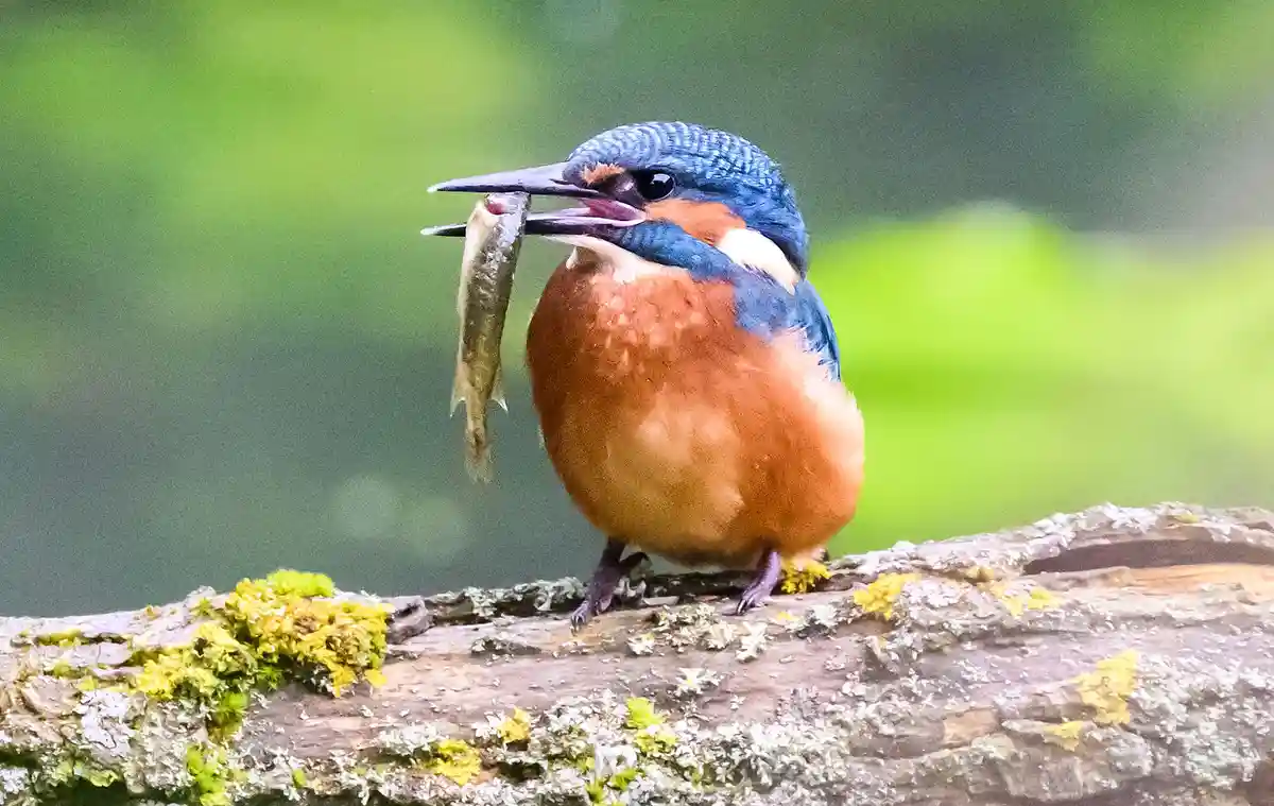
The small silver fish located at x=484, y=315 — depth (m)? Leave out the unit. 0.178
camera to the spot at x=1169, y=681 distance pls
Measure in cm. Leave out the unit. 16.2
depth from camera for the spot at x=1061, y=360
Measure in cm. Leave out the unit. 22.8
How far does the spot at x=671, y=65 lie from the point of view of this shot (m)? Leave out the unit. 0.235
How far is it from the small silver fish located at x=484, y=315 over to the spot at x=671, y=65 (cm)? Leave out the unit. 8.1
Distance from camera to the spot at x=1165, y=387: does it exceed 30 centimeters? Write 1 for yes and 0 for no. 0
